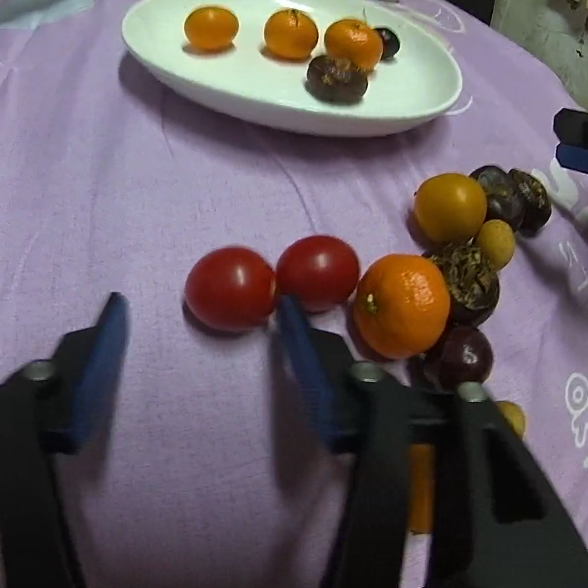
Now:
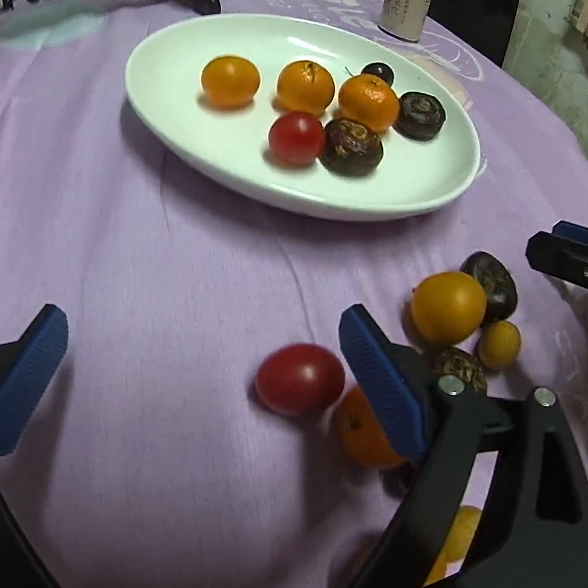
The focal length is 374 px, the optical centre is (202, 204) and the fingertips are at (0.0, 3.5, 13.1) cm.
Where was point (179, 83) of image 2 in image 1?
[173, 35]
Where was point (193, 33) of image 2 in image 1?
out of view
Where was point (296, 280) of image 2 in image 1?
[298, 191]
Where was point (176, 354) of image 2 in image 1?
[187, 260]
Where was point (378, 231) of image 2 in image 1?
[371, 150]
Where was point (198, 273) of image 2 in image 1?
[203, 189]
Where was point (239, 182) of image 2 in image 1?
[235, 102]
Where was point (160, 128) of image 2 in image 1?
[158, 65]
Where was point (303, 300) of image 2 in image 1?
[305, 207]
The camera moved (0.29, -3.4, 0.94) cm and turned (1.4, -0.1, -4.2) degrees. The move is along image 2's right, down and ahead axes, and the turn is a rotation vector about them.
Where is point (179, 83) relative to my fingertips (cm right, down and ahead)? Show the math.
Match in image 1: (173, 35)
Lens distortion: too large to triangulate
Depth ~ 26.0 cm
Right of the camera ~ -1.7 cm
Down from the camera ~ -8.7 cm
Offset = (right, down, depth) - fingertips = (-1.7, -8.7, 26.0) - (0.0, 3.5, 13.1) = (-1.7, -12.2, 12.9) cm
Between the fingers? no
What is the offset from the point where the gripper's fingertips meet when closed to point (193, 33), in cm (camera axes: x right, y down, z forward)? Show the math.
Match in image 1: out of view, so can't triangulate
Depth ~ 29.2 cm
Right of the camera ~ -0.8 cm
Down from the camera ~ -14.5 cm
Offset = (right, down, depth) - fingertips = (-0.8, -14.5, 29.2) - (0.0, 3.5, 13.1) = (-0.8, -18.0, 16.1) cm
Between the fingers? no
